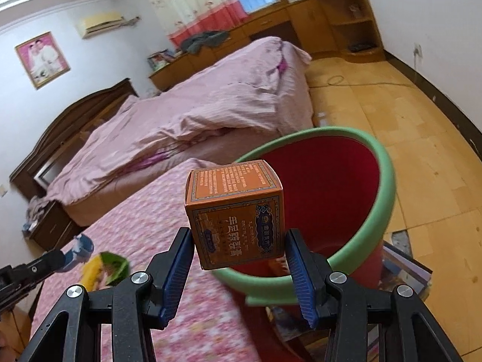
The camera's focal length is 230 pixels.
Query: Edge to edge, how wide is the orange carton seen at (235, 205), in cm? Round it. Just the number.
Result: 4
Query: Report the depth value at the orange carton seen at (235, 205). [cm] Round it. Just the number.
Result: 10
